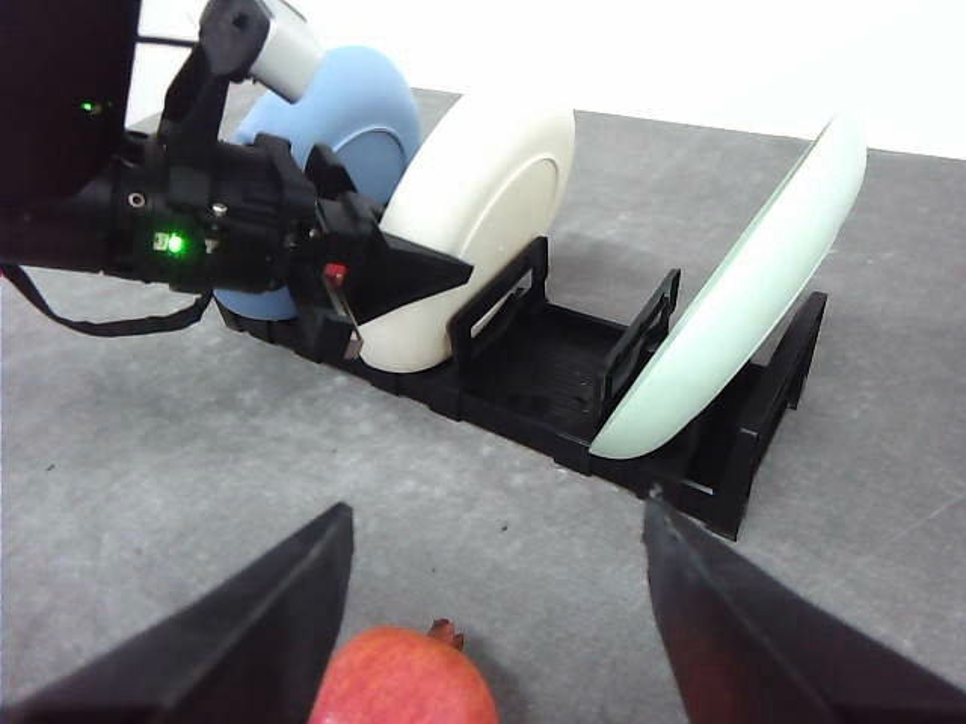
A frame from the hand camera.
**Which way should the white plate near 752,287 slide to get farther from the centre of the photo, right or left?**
right

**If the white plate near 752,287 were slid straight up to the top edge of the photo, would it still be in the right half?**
yes

